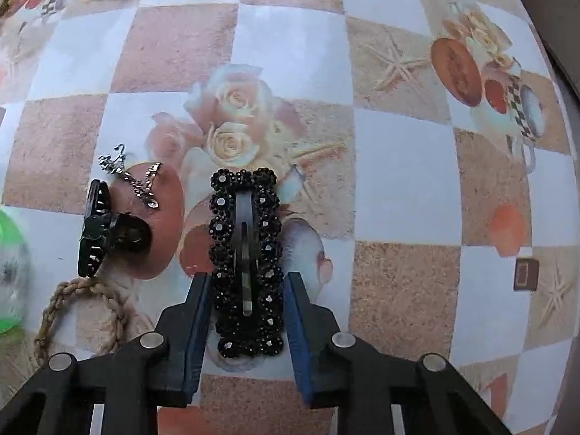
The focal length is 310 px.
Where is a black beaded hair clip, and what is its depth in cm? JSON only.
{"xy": [244, 204], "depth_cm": 13.2}
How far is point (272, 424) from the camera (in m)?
0.119
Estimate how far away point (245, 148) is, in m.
0.141
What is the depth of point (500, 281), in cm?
12.6
